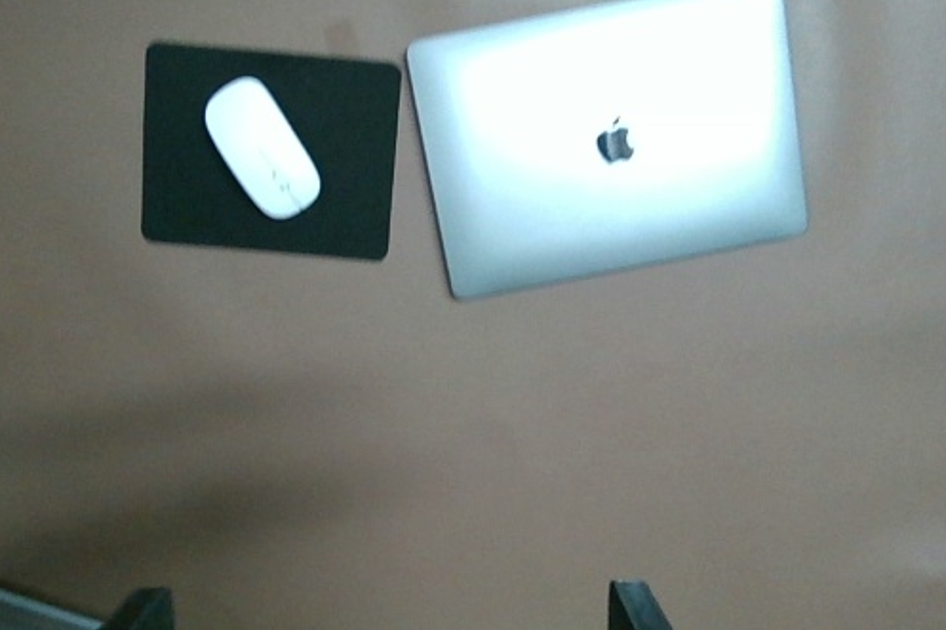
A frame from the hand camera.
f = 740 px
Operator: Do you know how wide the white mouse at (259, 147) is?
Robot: 59 mm
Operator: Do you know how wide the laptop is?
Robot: 212 mm
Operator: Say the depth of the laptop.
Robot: 601 mm
